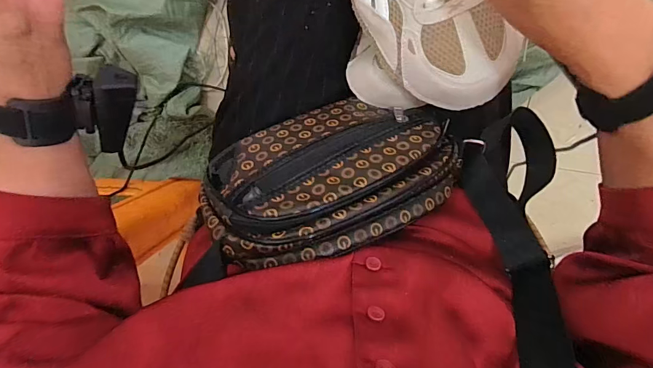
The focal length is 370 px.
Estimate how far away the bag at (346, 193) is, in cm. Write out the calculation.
Opposite edges: (207, 227), (449, 137)
True span ~ 22.9 cm
Span in the image = sqrt((449 - 207)**2 + (227 - 137)**2) = 258 px
Distance = focal length * true span / span in the image = 370 * 22.9 / 258 = 32.8 cm
